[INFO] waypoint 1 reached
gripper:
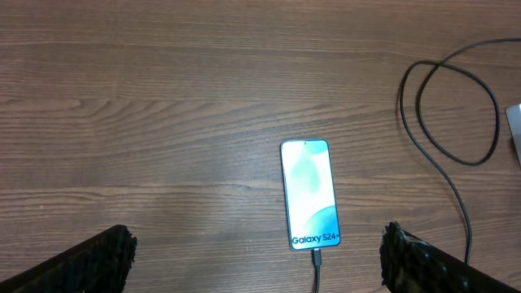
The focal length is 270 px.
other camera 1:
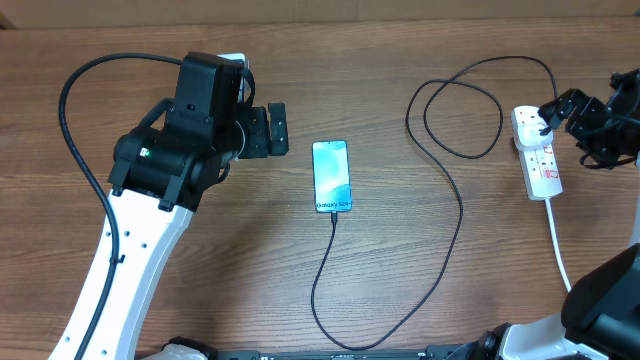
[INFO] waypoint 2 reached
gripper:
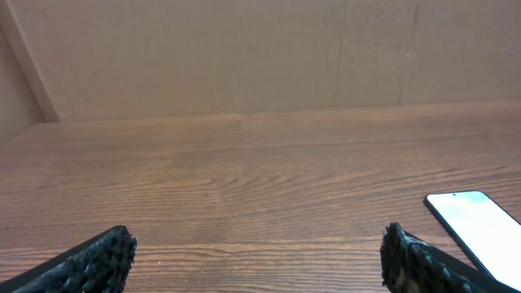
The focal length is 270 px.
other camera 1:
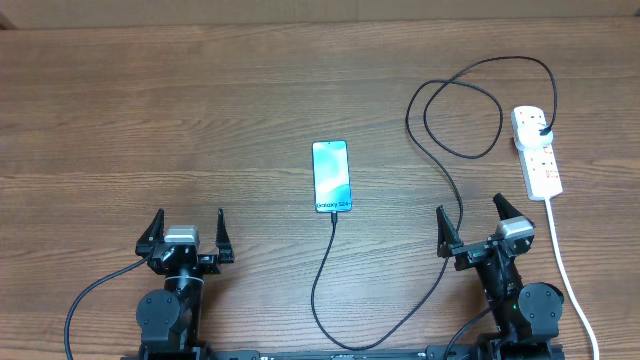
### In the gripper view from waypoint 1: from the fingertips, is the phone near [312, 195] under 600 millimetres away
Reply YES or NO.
YES

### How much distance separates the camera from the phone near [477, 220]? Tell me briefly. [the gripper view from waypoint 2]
Somewhere near 296 millimetres.

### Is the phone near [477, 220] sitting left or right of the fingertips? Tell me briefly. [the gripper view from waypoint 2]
I'd say right.

